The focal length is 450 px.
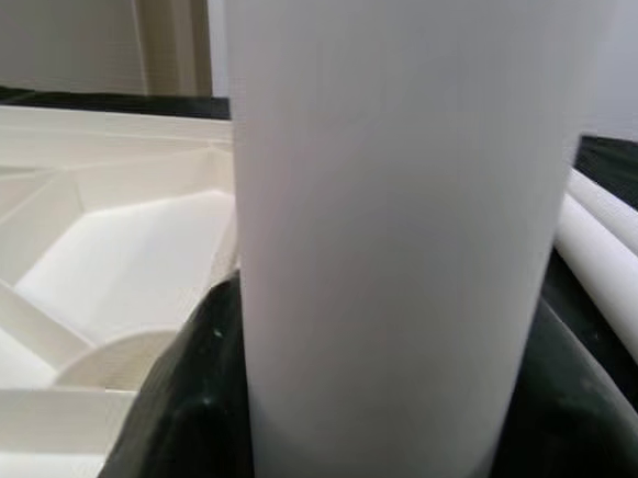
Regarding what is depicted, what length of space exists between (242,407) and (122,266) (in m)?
0.209

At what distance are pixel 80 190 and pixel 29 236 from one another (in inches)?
2.43

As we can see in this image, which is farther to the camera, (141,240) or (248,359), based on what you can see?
(141,240)

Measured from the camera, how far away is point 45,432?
5.34 inches

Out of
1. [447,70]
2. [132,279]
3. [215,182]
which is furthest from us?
[215,182]

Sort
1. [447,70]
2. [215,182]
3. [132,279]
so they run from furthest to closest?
[215,182]
[132,279]
[447,70]

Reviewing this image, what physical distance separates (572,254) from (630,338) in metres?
0.062

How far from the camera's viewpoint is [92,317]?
20.2cm

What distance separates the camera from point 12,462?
0.128 m

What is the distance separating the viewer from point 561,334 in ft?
0.205

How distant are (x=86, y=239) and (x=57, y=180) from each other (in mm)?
62

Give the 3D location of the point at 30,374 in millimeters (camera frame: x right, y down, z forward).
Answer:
(-110, 52, 170)

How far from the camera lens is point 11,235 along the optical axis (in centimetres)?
24.3

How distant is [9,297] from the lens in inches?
8.06

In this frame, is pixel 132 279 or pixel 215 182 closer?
pixel 132 279

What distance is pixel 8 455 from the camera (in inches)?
5.10

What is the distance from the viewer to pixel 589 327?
0.695 feet

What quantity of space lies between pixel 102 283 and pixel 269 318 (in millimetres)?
203

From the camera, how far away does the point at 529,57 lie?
0.047m

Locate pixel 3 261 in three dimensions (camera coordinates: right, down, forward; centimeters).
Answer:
(-16.4, 1.2, 23.1)

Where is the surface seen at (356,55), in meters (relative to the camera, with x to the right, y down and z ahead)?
(0.004, -0.020, 0.047)

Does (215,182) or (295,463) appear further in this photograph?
(215,182)

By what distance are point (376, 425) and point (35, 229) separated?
26.6 centimetres
